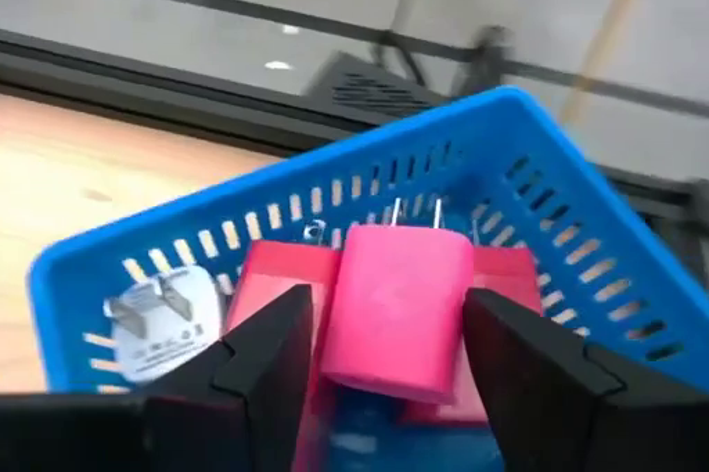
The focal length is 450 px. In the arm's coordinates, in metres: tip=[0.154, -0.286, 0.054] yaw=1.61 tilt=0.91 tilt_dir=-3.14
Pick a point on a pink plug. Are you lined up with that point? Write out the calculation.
Pink plug: at (395, 309)
Where the gripper would land, going straight down: (386, 301)
Gap right in the image: about 0.000 m
Gap up in the image: about -0.009 m
Image right, in the arm's axes = (cos(yaw), sin(yaw)) = (cos(1.61), sin(1.61)) = (-0.039, 0.999)
Image up, in the arm's axes = (-sin(yaw), cos(yaw)) = (-0.999, -0.039)
Move = gap right * image right + gap up * image up = 0.000 * (-0.039, 0.999) + (-0.009) * (-0.999, -0.039) = (0.009, 0.000) m
New position = tip + move = (0.154, -0.286) + (0.009, 0.000) = (0.163, -0.286) m
Length of the move = sqrt(0.009^2 + 0.000^2) = 0.009 m
Lined up (within 0.02 m)? 0.009 < 0.02, so yes
